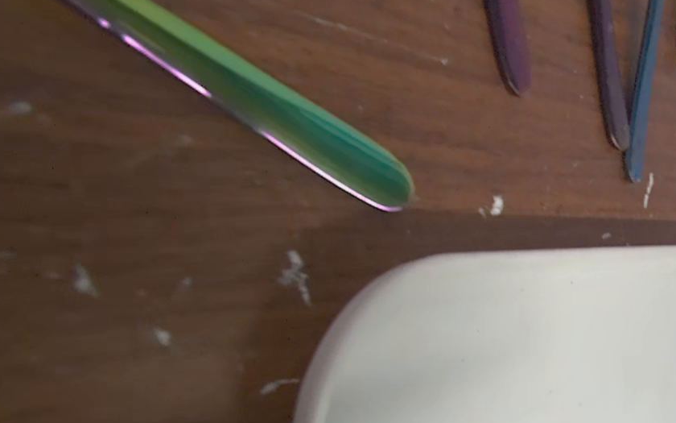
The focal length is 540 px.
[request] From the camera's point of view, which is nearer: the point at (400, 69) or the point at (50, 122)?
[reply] point at (50, 122)
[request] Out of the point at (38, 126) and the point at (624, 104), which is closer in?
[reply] point at (38, 126)
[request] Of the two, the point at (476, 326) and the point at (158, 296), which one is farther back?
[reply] point at (476, 326)
